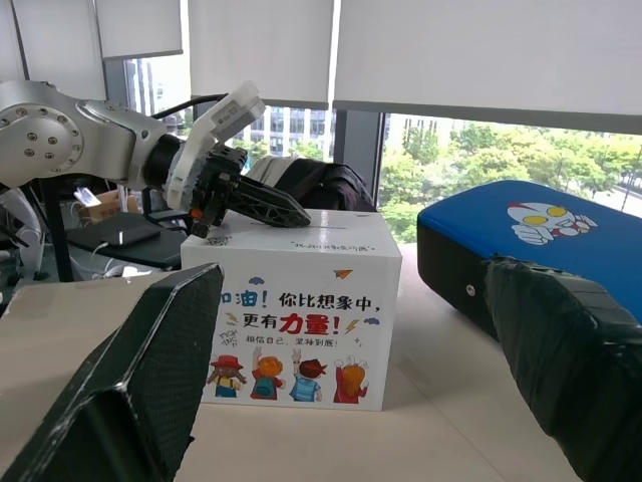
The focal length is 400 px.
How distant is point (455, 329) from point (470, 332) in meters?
0.016

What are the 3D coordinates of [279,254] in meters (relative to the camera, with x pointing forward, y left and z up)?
(0.295, 0.026, -0.009)

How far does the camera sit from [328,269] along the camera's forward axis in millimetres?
298

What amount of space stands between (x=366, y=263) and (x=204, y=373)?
22.0 cm

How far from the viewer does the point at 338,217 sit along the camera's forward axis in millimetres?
373

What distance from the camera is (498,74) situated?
774 millimetres

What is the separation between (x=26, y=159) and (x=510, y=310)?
1.069 ft

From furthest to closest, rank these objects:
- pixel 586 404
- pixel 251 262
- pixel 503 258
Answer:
pixel 251 262, pixel 503 258, pixel 586 404

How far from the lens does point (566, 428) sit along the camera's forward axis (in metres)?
0.070

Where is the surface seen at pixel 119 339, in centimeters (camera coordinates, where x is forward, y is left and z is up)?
(6.6, 3.2, -1.6)

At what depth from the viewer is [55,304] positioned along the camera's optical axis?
46.6 centimetres

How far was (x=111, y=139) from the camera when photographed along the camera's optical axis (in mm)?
301

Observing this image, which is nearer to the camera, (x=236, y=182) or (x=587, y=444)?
(x=587, y=444)

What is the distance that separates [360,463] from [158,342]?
254 mm

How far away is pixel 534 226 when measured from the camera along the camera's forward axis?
42.5 centimetres

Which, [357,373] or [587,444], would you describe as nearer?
[587,444]

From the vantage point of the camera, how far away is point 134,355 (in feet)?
0.202

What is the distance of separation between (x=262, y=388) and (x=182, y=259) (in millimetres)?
125

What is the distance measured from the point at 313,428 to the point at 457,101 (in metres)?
0.769

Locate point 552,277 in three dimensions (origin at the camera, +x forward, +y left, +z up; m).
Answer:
(0.078, -0.047, -0.007)

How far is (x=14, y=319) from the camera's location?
435mm

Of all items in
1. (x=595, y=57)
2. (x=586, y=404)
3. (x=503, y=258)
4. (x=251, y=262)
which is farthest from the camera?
(x=595, y=57)

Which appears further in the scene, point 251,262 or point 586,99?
point 586,99
